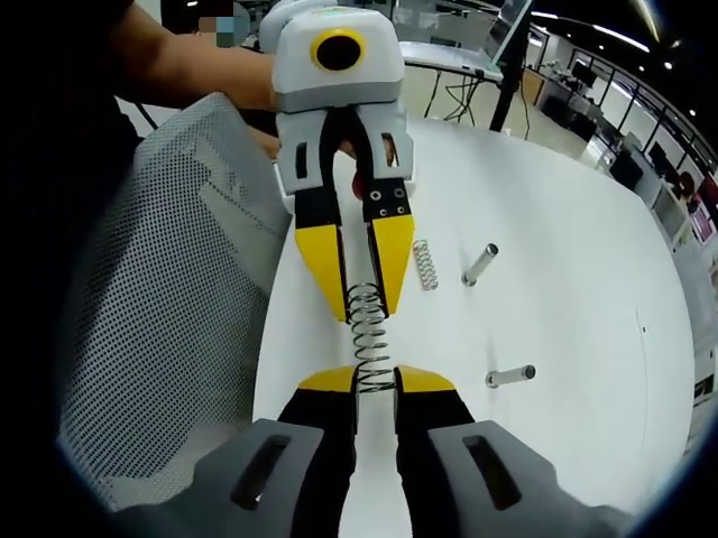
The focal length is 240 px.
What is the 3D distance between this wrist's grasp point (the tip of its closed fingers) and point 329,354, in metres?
0.077

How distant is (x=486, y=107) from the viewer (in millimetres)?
2192

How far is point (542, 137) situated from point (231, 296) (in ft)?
10.929

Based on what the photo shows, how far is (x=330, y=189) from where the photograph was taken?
0.393 ft

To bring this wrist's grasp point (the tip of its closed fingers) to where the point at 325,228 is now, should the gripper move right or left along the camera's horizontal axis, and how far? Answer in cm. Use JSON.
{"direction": "left", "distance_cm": 2.4}

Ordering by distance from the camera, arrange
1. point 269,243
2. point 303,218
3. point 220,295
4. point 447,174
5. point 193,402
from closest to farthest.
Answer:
point 303,218 < point 193,402 < point 220,295 < point 269,243 < point 447,174

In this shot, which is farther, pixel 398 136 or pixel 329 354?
pixel 329 354

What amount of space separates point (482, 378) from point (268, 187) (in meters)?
0.310

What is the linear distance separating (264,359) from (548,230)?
0.395m

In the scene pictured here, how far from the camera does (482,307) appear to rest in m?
0.214

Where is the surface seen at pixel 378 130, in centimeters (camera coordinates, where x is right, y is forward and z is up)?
(0.6, 12.2, 7.9)

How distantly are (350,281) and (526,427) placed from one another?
0.230 metres

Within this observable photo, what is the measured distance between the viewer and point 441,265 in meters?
0.240

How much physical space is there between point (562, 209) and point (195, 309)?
533 millimetres

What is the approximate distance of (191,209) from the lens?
0.530 ft

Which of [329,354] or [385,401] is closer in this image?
[385,401]

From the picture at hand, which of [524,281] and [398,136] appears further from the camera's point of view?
[524,281]

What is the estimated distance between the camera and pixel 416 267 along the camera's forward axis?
0.782 feet

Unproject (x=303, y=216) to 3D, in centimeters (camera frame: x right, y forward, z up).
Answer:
(-3.2, 11.3, 2.4)

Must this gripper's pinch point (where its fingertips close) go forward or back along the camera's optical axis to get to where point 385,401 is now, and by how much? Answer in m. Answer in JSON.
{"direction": "forward", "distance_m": 0.044}

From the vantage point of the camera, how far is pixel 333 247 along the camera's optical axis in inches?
4.35

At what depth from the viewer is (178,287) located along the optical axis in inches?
5.83

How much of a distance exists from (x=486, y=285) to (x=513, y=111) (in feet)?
11.997

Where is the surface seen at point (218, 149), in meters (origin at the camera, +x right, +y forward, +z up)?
(-0.148, 0.181, 0.115)

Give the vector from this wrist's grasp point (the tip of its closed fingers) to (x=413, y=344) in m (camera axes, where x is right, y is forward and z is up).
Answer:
(0.036, 0.070, -0.007)

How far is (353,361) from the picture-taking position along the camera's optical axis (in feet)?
0.617

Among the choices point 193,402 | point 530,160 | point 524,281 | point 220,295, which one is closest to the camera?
point 193,402
